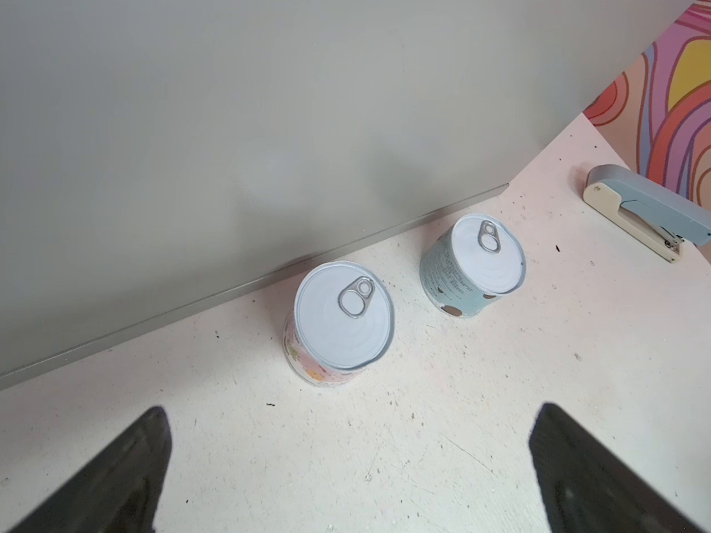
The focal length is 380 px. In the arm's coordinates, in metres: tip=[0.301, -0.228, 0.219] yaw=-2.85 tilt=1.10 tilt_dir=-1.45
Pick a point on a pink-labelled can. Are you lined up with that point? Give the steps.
Pink-labelled can: at (341, 320)
Where the gripper would land if it went straight down: (254, 473)
Error right in the picture ≈ 0.042 m
Error up in the picture ≈ 0.082 m
Picture right, in the arm's axes = (cos(yaw), sin(yaw)) = (cos(-2.85), sin(-2.85)) = (-0.958, -0.287)
Picture up, in the arm's axes = (-sin(yaw), cos(yaw)) = (0.287, -0.958)
Move = error right * picture right + error up * picture up = 0.042 * (-0.958, -0.287) + 0.082 * (0.287, -0.958) = (-0.017, -0.091) m
New position = tip + move = (0.301, -0.228) + (-0.017, -0.091) = (0.284, -0.319) m
Length of the move = sqrt((-0.017)^2 + (-0.091)^2) = 0.093 m
Lined up (within 0.02 m)? 0.093 >= 0.02, so no
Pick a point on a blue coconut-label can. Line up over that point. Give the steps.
Blue coconut-label can: at (472, 269)
Where the gripper would land if it went straight down: (254, 473)
Error right in the picture ≈ 0.157 m
Error up in the picture ≈ 0.133 m
Picture right, in the arm's axes = (cos(yaw), sin(yaw)) = (cos(-2.85), sin(-2.85)) = (-0.958, -0.287)
Picture up, in the arm's axes = (-sin(yaw), cos(yaw)) = (0.287, -0.958)
Move = error right * picture right + error up * picture up = 0.157 * (-0.958, -0.287) + 0.133 * (0.287, -0.958) = (-0.112, -0.172) m
New position = tip + move = (0.301, -0.228) + (-0.112, -0.172) = (0.189, -0.400) m
Length of the move = sqrt((-0.112)^2 + (-0.172)^2) = 0.205 m
Lined up to begin with (within 0.02 m)? 0.205 >= 0.02, so no
